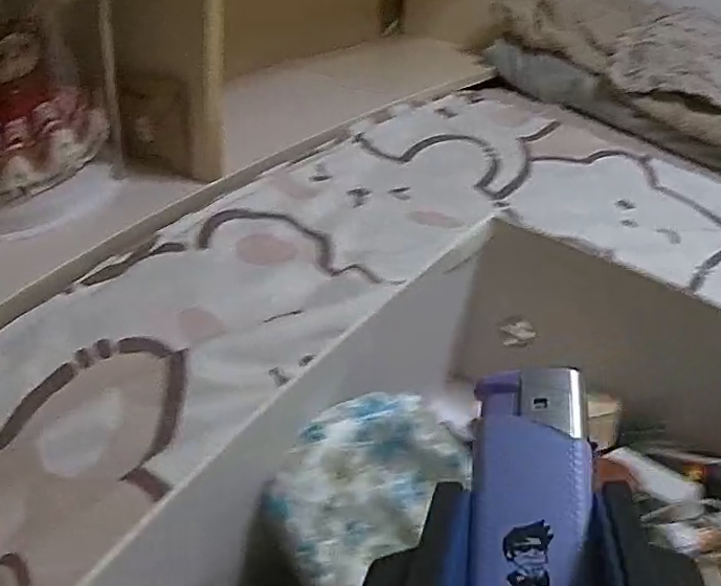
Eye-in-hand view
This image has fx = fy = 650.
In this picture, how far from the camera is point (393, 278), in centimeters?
48.5 cm
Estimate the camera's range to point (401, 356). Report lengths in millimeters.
298 mm
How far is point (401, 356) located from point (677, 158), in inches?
28.0 in
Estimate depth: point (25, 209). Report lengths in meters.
0.479 m
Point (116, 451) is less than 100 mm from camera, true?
no
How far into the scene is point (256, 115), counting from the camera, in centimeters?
70.2 cm
